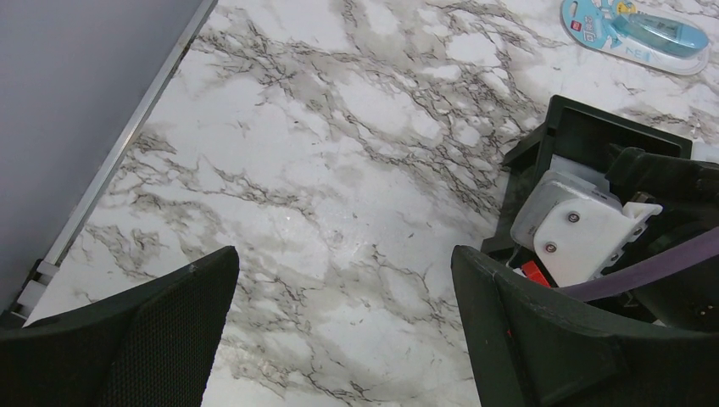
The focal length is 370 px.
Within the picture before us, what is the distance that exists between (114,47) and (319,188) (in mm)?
223

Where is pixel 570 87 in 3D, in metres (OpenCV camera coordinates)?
(0.220, -0.128, 0.386)

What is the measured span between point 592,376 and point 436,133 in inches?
12.68

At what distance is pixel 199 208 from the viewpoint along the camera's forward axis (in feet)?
1.10

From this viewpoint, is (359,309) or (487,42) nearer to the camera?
(359,309)

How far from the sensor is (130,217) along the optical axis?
329 mm

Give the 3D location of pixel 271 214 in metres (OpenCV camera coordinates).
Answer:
(-0.084, 0.006, 0.338)

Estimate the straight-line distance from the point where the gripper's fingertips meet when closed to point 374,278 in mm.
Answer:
190

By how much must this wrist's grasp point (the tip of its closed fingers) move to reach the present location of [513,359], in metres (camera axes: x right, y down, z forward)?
(0.045, 0.020, -0.057)

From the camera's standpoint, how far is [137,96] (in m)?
0.36

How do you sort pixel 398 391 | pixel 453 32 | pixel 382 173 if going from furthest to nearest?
pixel 453 32, pixel 382 173, pixel 398 391

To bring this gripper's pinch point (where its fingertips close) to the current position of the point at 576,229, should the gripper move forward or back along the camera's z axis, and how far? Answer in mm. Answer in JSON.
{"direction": "forward", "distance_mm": 37}

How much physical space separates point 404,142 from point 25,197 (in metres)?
0.33

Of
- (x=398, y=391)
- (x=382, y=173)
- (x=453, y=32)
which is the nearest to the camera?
(x=398, y=391)

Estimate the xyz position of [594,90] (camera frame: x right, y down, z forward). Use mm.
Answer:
(247, -126, 388)

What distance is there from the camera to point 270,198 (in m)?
0.34

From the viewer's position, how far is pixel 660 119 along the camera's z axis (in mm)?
387

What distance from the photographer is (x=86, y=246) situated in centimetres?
32.1

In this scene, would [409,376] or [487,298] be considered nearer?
[487,298]

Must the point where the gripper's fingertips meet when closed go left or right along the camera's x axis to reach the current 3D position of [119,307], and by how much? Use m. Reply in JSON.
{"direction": "left", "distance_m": 0.048}

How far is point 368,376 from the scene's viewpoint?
316mm

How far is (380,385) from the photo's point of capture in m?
0.32

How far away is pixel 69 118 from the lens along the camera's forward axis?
0.31 metres

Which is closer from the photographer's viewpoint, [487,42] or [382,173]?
[382,173]

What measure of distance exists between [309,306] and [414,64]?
0.857ft

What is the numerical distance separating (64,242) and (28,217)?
0.03m

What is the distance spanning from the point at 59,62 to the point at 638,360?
38.9 cm
